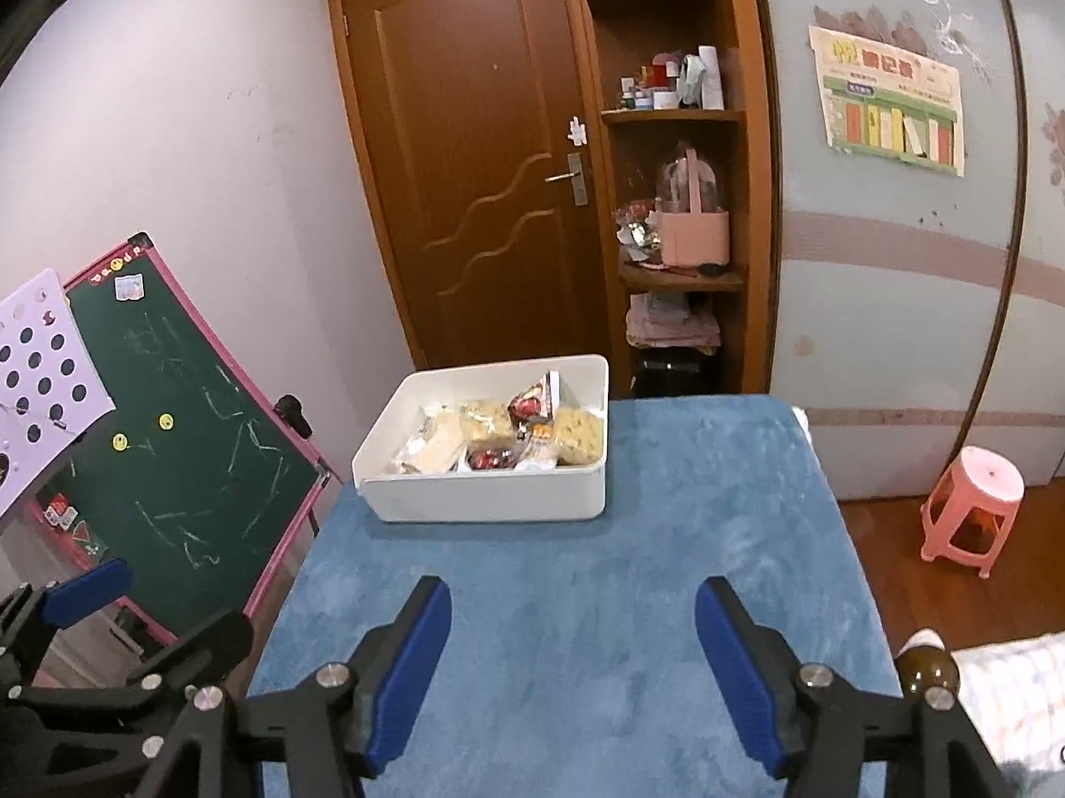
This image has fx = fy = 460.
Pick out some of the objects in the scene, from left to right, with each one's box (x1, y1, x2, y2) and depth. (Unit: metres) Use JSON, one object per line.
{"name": "white plastic bin", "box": [352, 354, 609, 522], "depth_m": 0.498}
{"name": "snack package", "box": [389, 408, 465, 474], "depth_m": 0.608}
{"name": "snack package", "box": [459, 400, 517, 450], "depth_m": 0.586}
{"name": "snack package", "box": [466, 441, 522, 471], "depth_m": 0.566}
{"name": "snack package", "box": [508, 371, 560, 437], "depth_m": 0.624}
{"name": "snack package", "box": [516, 422, 559, 471], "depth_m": 0.538}
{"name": "snack package", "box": [553, 405, 604, 465], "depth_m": 0.537}
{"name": "wooden corner shelf", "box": [600, 109, 745, 126], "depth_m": 0.814}
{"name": "wooden corner shelf", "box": [618, 254, 745, 292], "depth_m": 1.065}
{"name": "folded pink cloth", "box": [626, 294, 721, 348], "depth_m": 1.307}
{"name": "pink basket", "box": [660, 148, 730, 267], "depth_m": 1.024}

